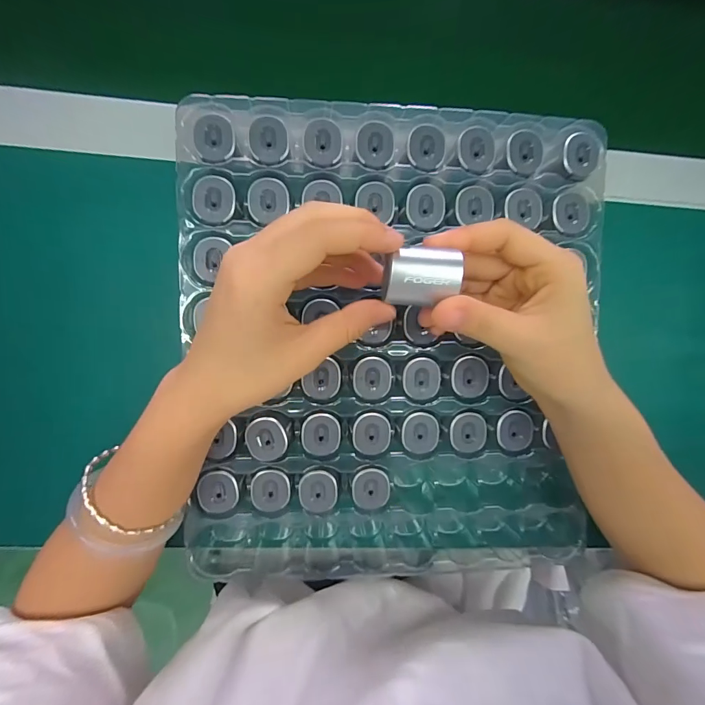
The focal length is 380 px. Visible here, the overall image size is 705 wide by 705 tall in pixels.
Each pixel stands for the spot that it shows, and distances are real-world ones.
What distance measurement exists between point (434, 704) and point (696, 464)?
0.336 meters

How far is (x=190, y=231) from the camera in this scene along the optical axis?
0.798 feet

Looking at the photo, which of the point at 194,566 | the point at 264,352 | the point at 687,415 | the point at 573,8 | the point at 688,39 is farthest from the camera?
the point at 573,8

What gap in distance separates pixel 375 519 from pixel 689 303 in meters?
0.366

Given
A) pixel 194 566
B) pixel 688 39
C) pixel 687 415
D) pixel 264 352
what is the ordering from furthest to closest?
pixel 688 39, pixel 687 415, pixel 194 566, pixel 264 352

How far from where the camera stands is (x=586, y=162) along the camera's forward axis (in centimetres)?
26.5

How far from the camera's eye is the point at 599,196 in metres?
0.270

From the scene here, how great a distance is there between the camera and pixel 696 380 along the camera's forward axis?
0.359 metres

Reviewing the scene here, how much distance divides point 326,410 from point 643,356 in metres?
0.368

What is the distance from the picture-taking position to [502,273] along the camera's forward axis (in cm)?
21.3

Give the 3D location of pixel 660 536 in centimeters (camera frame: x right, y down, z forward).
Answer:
(20.5, 12.2, 25.2)

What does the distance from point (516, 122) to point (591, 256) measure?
0.108 meters

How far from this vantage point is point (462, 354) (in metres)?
0.267

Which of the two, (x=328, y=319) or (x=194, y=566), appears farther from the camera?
(x=194, y=566)

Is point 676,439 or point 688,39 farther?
point 688,39

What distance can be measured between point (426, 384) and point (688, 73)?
1.759 meters

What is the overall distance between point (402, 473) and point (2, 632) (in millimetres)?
266

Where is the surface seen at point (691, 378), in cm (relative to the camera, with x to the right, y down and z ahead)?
(32.5, 2.5, 36.3)

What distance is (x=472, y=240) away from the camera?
193 millimetres

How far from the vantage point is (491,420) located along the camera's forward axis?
28.4 cm

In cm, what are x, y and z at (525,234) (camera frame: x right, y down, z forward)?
(8.6, -5.9, 18.9)

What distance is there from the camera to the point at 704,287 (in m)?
0.358

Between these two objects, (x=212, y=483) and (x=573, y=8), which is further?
(x=573, y=8)
